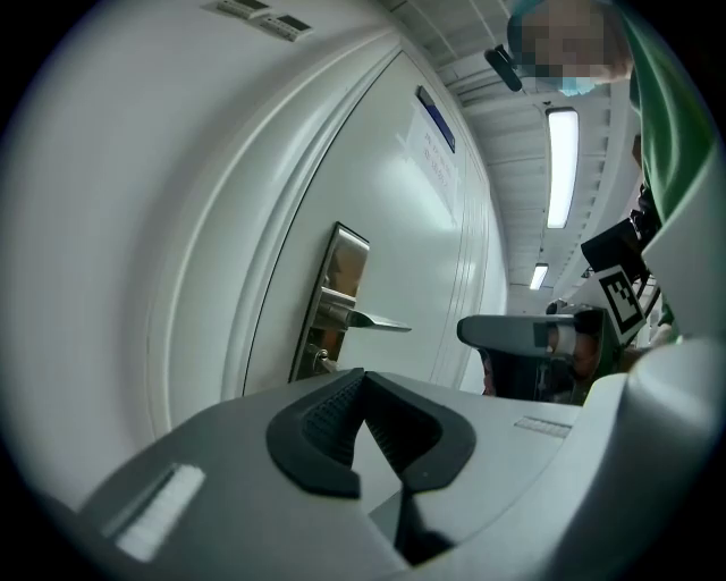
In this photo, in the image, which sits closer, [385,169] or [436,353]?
[385,169]

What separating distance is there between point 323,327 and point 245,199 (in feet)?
0.61

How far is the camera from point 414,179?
36.7cm

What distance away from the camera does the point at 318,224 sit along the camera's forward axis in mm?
223

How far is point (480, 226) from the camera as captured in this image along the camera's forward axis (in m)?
0.82

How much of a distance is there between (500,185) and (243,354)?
2217 millimetres

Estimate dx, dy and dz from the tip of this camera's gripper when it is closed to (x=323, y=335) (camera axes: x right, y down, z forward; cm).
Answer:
(-6.2, 1.5, 12.6)

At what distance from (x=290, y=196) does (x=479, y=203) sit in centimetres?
104.9

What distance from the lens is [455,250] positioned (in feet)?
1.85

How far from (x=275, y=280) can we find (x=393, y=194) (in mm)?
278

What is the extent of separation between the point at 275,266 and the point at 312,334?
10.2 cm

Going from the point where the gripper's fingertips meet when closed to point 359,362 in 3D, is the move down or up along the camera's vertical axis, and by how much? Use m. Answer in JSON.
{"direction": "down", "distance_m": 0.084}

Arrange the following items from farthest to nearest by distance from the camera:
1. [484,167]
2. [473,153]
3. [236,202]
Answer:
1. [484,167]
2. [473,153]
3. [236,202]

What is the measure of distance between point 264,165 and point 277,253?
105mm

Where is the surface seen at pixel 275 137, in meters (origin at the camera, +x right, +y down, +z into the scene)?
(-0.104, -0.180, 0.153)

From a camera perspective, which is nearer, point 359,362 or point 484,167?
point 359,362

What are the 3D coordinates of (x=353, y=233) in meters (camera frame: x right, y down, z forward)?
(-0.014, -0.085, 0.258)

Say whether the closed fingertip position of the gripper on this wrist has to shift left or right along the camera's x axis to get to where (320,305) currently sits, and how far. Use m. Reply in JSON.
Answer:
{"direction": "left", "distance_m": 0.065}

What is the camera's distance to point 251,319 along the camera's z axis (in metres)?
0.17

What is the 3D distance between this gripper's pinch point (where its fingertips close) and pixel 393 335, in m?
0.26

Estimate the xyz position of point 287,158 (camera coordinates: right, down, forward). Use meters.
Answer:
(-0.092, -0.160, 0.172)

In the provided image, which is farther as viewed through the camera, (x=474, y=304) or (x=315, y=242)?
(x=474, y=304)

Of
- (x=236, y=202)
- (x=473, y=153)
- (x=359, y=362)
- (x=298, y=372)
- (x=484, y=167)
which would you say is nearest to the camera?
(x=236, y=202)

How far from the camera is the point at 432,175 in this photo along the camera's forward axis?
0.43 metres

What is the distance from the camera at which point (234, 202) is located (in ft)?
0.46

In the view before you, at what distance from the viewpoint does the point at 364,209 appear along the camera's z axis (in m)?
0.28

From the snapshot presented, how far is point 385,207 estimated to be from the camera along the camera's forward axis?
307 millimetres
